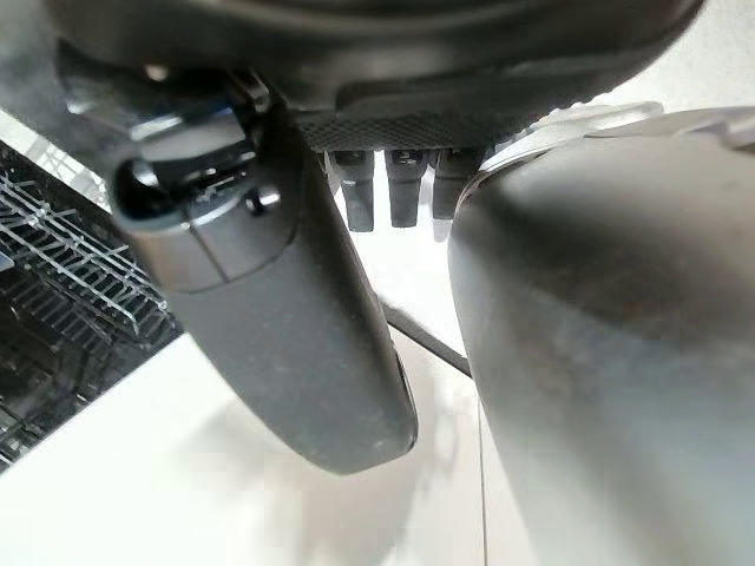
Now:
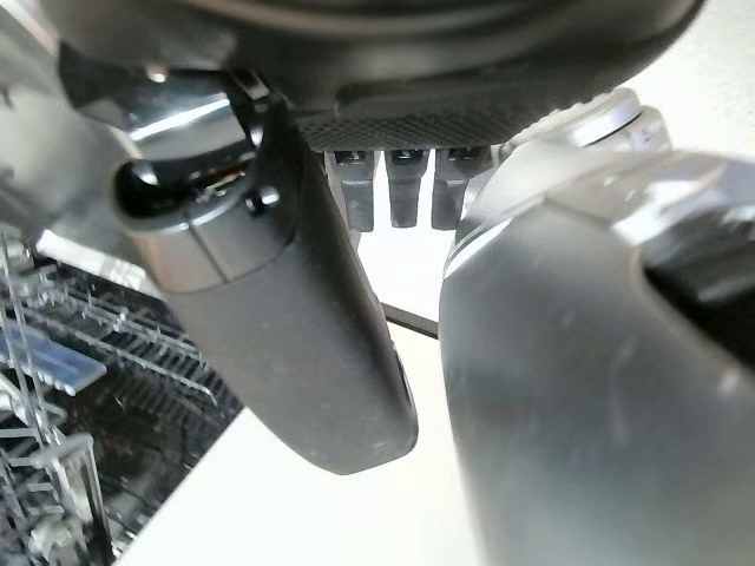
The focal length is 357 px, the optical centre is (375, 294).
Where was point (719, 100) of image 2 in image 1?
hidden
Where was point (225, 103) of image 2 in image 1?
moved
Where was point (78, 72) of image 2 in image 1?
on the gripper
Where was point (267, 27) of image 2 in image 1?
on the gripper
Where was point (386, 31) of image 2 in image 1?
on the gripper
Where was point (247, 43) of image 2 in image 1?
on the gripper
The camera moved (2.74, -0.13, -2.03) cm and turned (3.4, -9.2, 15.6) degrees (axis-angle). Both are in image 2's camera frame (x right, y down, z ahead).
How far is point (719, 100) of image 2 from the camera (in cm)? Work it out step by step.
Same point in image 1: hidden, so can't triangulate
Depth by eye ≈ 49.9 cm
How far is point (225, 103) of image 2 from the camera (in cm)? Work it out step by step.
Same point in image 1: it moved, so can't triangulate
Depth by eye ≈ 4.5 cm
